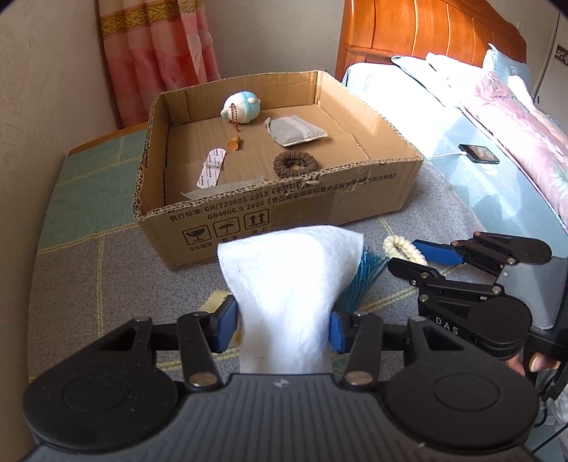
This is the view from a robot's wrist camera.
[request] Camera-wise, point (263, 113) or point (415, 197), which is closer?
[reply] point (415, 197)
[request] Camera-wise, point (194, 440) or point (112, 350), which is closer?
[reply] point (194, 440)
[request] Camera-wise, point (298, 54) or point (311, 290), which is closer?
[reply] point (311, 290)
